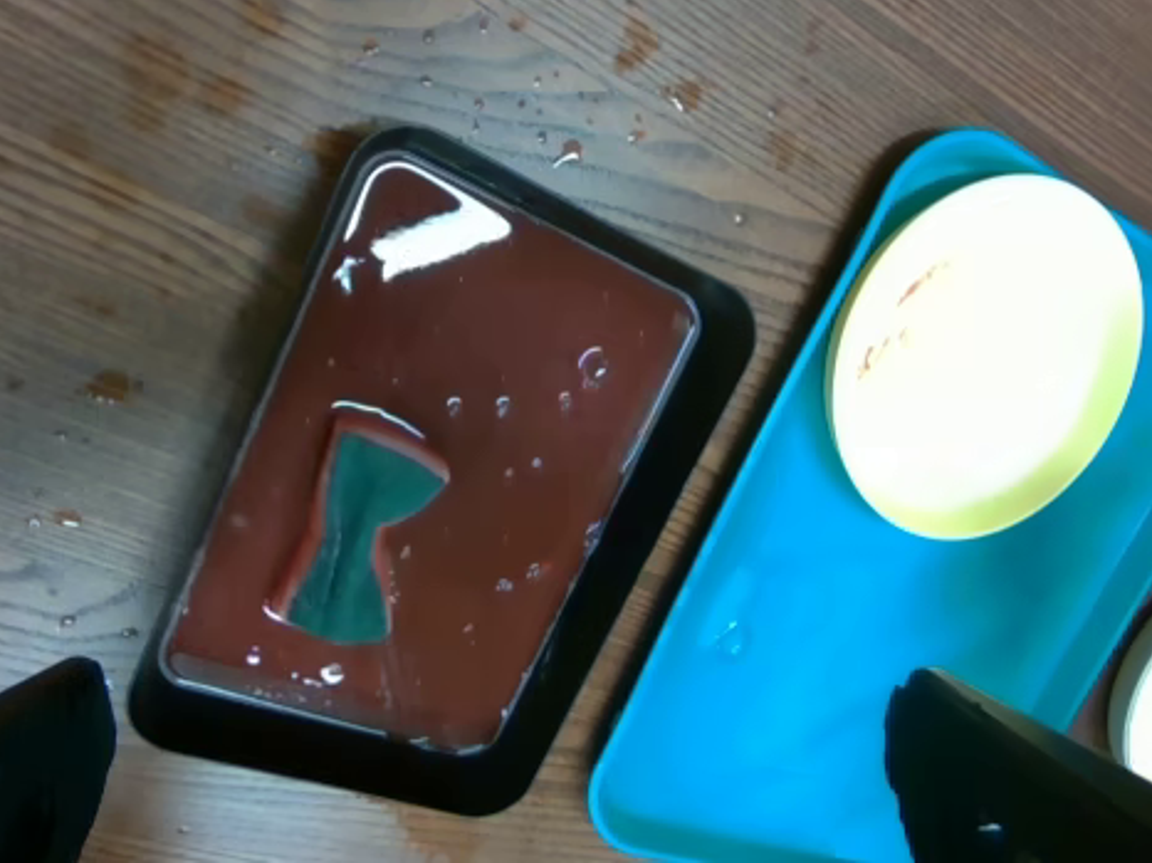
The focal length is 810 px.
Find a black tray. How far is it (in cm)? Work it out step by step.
Location: (698, 419)
Edges: (291, 776), (575, 208)
Size in pixels = √((575 - 291)² + (776 - 208)²) = 635 px
True size ≈ 28.6 cm
Depth = focal length · true size / size in pixels = 810 · 28.6 / 635 = 36.5 cm
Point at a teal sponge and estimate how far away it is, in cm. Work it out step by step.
Location: (357, 542)
Edges: (326, 637), (399, 424)
Size in pixels = √((399 - 326)² + (637 - 424)²) = 225 px
True size ≈ 10.6 cm
Depth = focal length · true size / size in pixels = 810 · 10.6 / 225 = 38.2 cm
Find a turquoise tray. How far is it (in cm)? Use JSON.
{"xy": [945, 641], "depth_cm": 47.5}
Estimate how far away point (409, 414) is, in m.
0.356
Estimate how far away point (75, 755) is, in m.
0.088
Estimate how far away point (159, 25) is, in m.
0.296
